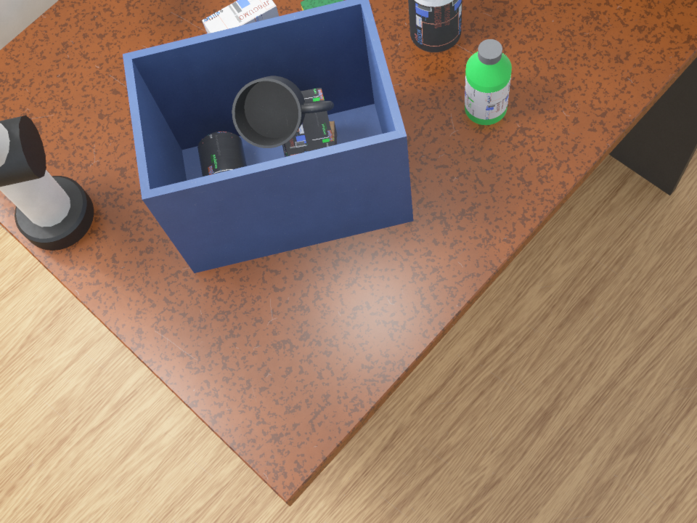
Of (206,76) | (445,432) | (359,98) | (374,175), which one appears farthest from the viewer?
(445,432)

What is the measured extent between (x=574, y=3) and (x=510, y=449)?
93.1 cm

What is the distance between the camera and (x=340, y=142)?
122.8 cm

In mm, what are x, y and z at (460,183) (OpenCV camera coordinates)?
(151, -105, 1188)

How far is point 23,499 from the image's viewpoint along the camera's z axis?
1.879m

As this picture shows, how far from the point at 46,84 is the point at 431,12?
1.915 ft

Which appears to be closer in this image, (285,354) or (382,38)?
(285,354)

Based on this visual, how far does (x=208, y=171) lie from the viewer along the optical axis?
3.830 ft

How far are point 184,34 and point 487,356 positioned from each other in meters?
0.957

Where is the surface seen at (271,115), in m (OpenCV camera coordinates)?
(-0.096, -0.182, 1.101)

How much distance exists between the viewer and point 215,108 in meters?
1.176

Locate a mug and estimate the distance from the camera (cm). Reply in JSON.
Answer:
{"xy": [271, 111], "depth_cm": 110.0}

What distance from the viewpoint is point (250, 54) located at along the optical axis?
1090 millimetres

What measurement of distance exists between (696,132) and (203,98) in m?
1.069

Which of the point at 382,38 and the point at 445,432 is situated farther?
the point at 445,432

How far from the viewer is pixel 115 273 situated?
118.9 centimetres

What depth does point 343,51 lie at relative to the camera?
112.2 centimetres

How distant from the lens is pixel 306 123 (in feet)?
3.672
